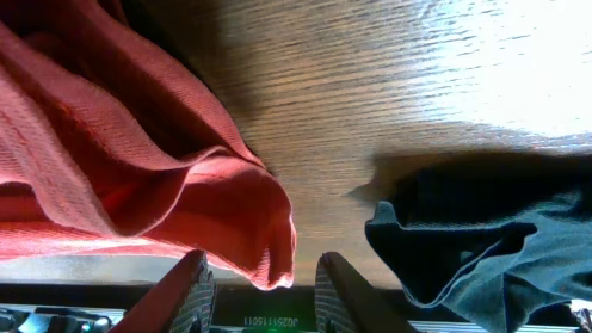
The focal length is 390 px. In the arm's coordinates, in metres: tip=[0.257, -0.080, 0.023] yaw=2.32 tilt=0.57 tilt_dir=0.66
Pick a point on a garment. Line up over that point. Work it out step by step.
Garment: at (507, 236)
Spot straight below the gripper: (269, 150)
Gap right in the image ≈ 0.088 m
Gap up in the image ≈ -0.039 m
Image right, in the arm's axes = (cos(yaw), sin(yaw)) = (cos(2.32), sin(2.32)) = (-0.681, 0.732)
Image up, in the arm's axes = (-sin(yaw), cos(yaw)) = (-0.732, -0.681)
Move = gap right × image right + gap up × image up = 0.088 × (-0.681, 0.732) + (-0.039) × (-0.732, -0.681) = (-0.031, 0.091) m
Target = tip + move = (0.257, -0.080) + (-0.031, 0.091) = (0.226, 0.011) m
Length of the move = √((-0.031)² + 0.091²) = 0.096 m
Lined up to begin with (within 0.02 m)? 0.096 ≥ 0.02, so no
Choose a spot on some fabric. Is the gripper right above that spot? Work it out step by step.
Fabric: at (67, 152)
Spot straight below the gripper: (269, 150)
Gap right in the image ≈ -0.032 m
Gap up in the image ≈ 0.045 m
Image right, in the arm's axes = (cos(yaw), sin(yaw)) = (cos(2.32), sin(2.32)) = (-0.681, 0.732)
Image up, in the arm's axes = (-sin(yaw), cos(yaw)) = (-0.732, -0.681)
Move = gap right × image right + gap up × image up = -0.032 × (-0.681, 0.732) + 0.045 × (-0.732, -0.681) = (-0.011, -0.054) m
Target = tip + move = (0.257, -0.080) + (-0.011, -0.054) = (0.246, -0.134) m
Length of the move = √((-0.011)² + (-0.054)²) = 0.055 m
Lined up (within 0.02 m)? 0.055 ≥ 0.02, so no
